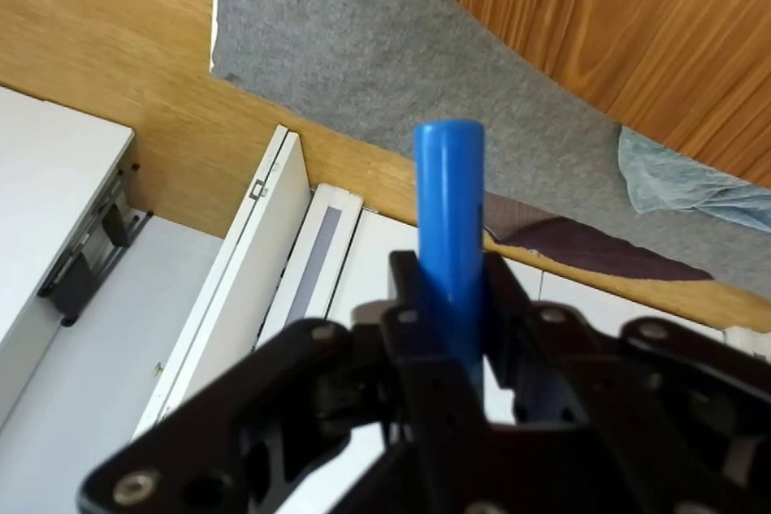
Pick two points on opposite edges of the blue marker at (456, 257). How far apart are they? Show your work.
Physical size ~ 1.6 cm
Edge pixels: (419, 257), (482, 257)
Size in pixels = 482 - 419 = 63 px
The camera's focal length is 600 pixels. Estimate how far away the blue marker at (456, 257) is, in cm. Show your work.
Distance from the camera = focal length * physical size / size in pixels = 600 * 1.6 / 63 = 15.2 cm
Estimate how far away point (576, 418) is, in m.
0.097
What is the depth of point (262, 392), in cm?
10.1
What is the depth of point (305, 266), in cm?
220.3
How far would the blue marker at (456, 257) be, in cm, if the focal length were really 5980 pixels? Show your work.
Distance from the camera = focal length * physical size / size in pixels = 5980 * 1.6 / 63 = 151.9 cm
